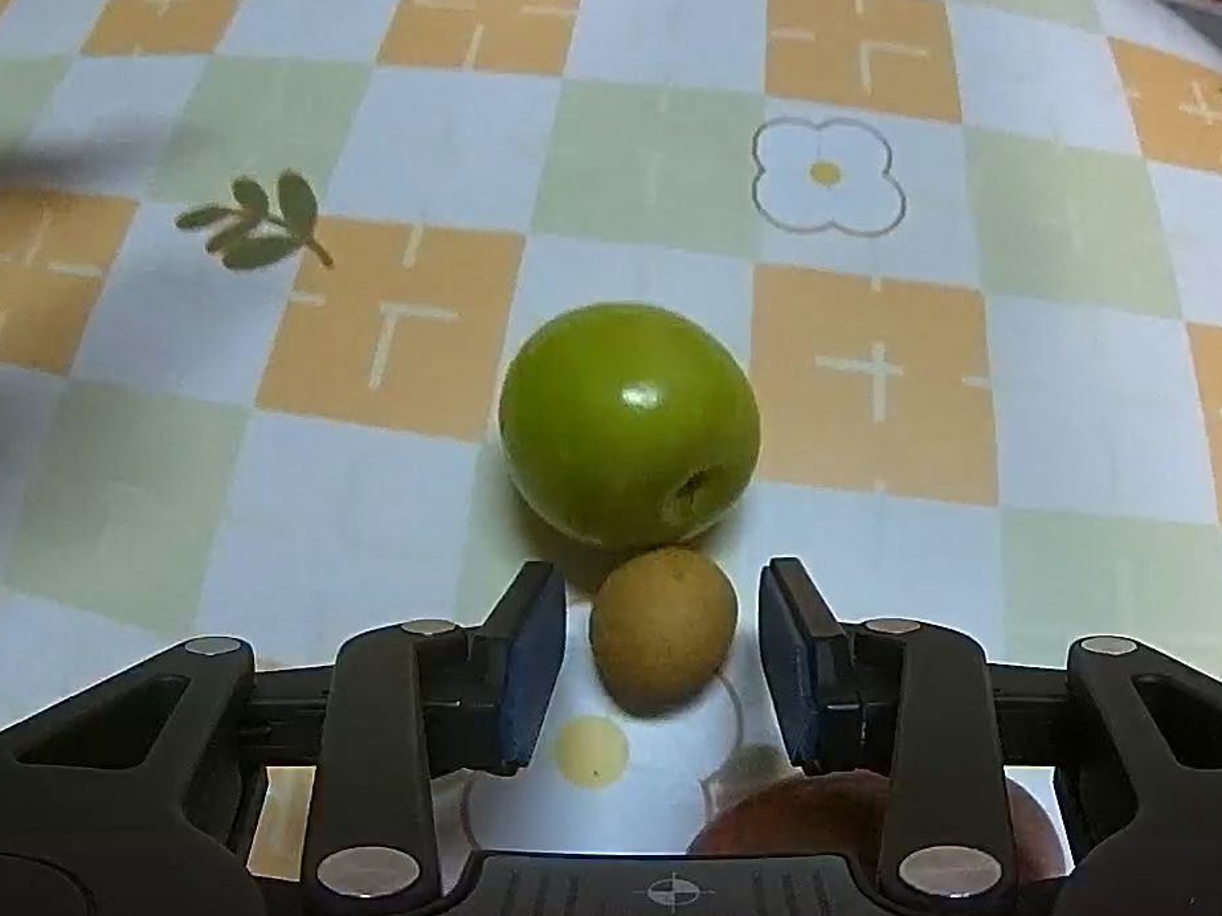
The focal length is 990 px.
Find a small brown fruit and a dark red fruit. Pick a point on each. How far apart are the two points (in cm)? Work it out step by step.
Small brown fruit: pixel (665, 625), depth ≈ 16.3 cm
Dark red fruit: pixel (788, 810), depth ≈ 13.1 cm
Difference in the image plane ≈ 2.7 cm
Depth difference = 16.3 − 13.1 = 3.2 cm
Total distance = √(difference in the image plane² + depth difference²) = √(2.7² + 3.2²) = 4.2 cm
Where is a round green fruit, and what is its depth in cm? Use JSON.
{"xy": [629, 420], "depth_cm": 16.4}
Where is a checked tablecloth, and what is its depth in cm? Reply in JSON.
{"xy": [470, 23], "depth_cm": 27.3}
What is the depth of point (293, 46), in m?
0.268
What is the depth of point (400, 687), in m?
0.084
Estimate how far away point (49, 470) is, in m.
0.199
